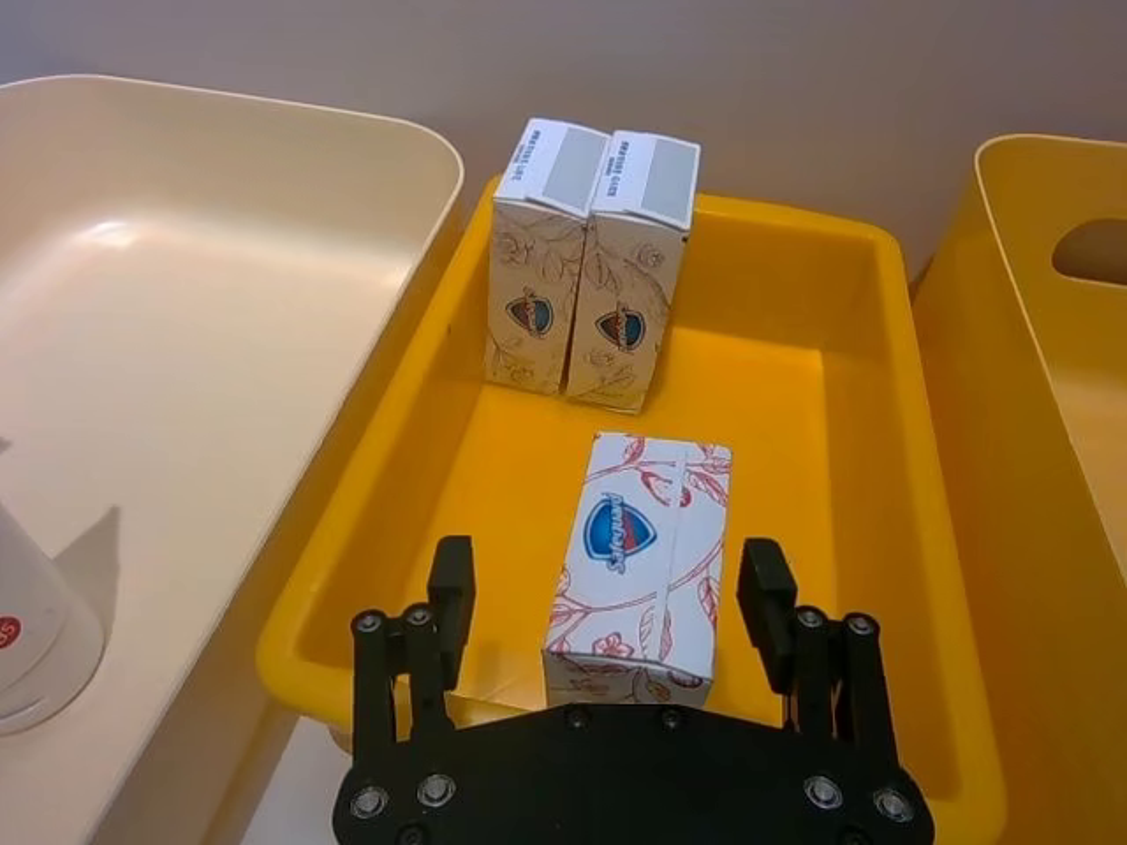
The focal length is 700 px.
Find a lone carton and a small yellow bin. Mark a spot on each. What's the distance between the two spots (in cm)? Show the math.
Lone carton: pixel (638, 560), depth ~ 15.2 cm
Small yellow bin: pixel (817, 412), depth ~ 31.8 cm
Gap in the image plane ~ 10.6 cm
Depth gap = 31.8 - 15.2 = 16.6 cm
Distance = sqrt(gap in the image plane**2 + depth gap**2) = sqrt(10.6**2 + 16.6**2) = 19.7 cm
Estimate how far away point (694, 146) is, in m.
0.27
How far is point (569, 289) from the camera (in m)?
0.26
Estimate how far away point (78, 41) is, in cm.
33.3
